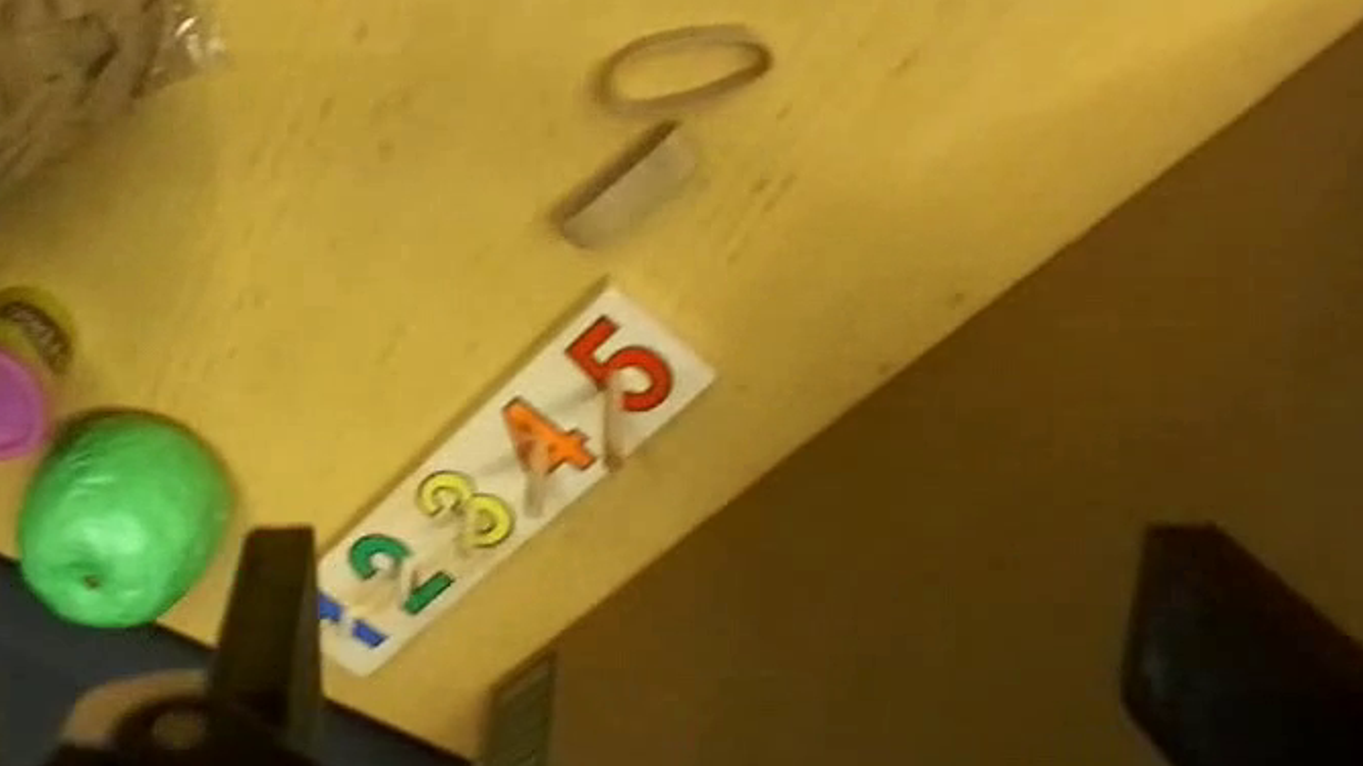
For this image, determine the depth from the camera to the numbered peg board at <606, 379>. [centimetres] Around 53.9 centimetres.
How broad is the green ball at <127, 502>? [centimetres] Around 7.2 centimetres.
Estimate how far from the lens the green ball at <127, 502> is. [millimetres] Around 545 millimetres.
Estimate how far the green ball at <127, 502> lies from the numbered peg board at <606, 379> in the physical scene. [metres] Around 0.180 metres.
